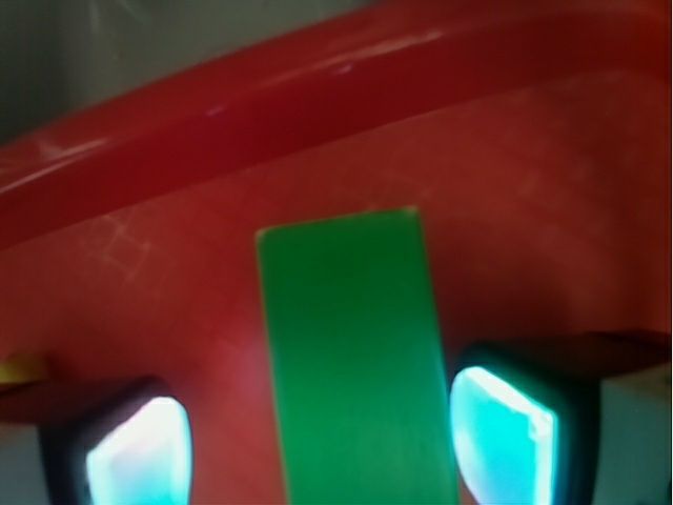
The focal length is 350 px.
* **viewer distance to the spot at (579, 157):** 84 mm
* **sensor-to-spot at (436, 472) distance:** 68 mm
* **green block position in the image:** (357, 357)
